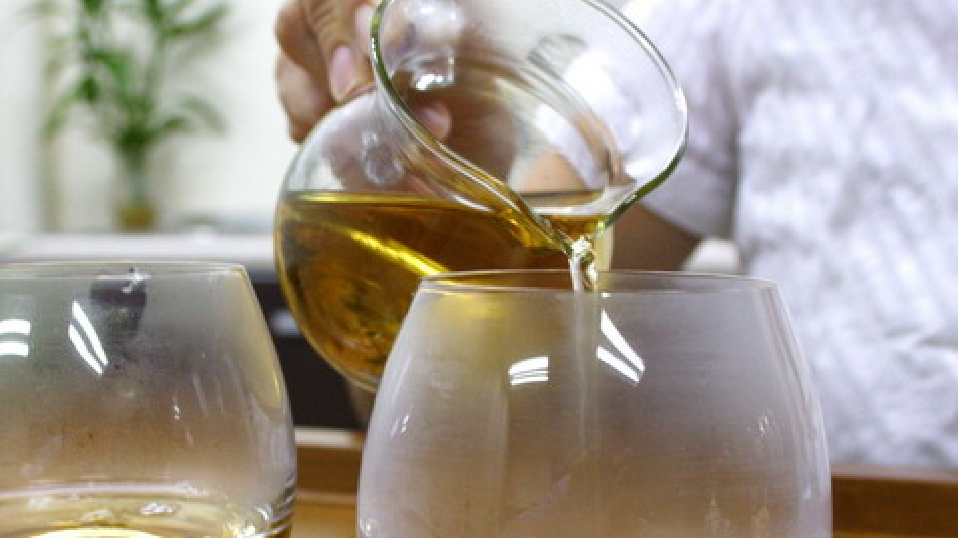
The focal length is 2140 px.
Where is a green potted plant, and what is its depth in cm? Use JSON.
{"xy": [127, 65], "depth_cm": 285.6}
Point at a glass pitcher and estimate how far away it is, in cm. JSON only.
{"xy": [468, 149], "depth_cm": 49.1}
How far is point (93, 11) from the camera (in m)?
2.79
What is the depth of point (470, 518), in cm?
36.2
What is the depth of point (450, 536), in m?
0.36
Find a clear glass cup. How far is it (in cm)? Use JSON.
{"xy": [595, 512], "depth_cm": 35.4}
